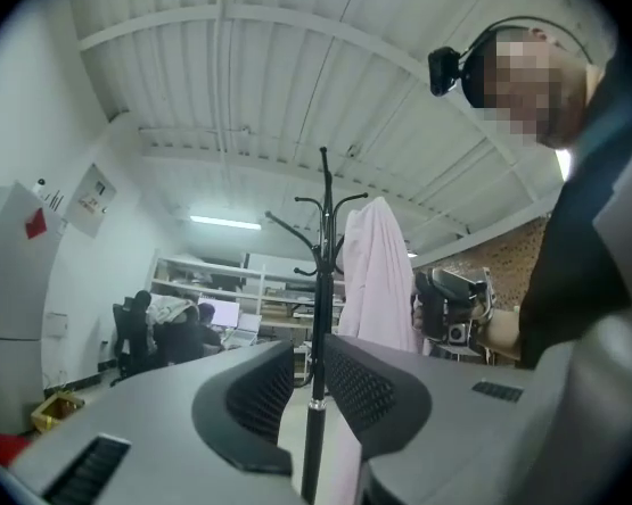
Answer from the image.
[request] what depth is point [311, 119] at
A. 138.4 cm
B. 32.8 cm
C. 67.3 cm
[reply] A
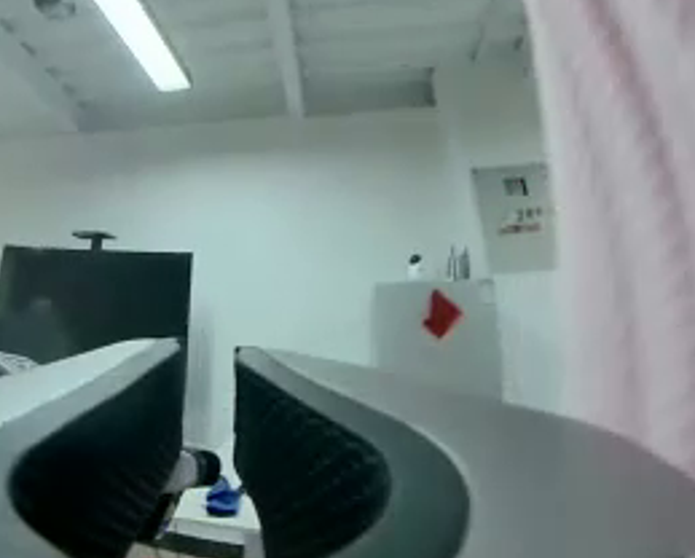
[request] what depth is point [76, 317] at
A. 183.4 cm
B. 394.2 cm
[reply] A
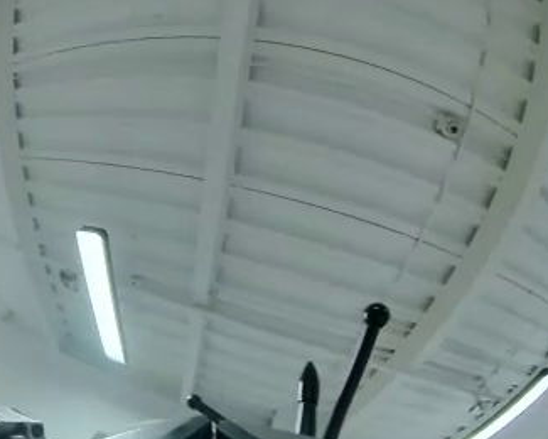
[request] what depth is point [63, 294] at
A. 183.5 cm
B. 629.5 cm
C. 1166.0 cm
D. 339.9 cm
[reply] A
